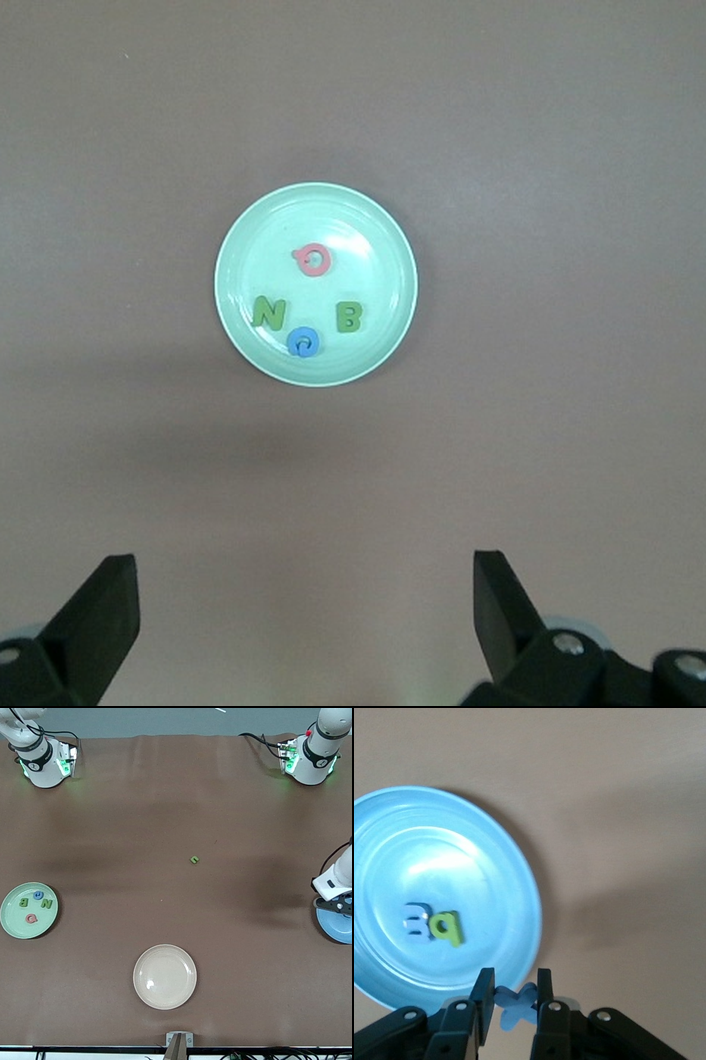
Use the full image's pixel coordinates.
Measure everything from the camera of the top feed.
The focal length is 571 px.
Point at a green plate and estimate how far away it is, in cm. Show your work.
Location: (376, 238)
Edges: (315, 182), (315, 387)
Size in pixels = 387 - 182 = 205 px
Actual size ≈ 20.0 cm
Distance from the camera = focal length * actual size / size in pixels = 571 * 20.0 / 205 = 55.7 cm
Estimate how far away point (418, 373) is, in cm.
59.1
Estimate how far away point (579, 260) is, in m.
0.567
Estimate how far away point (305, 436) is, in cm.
60.6
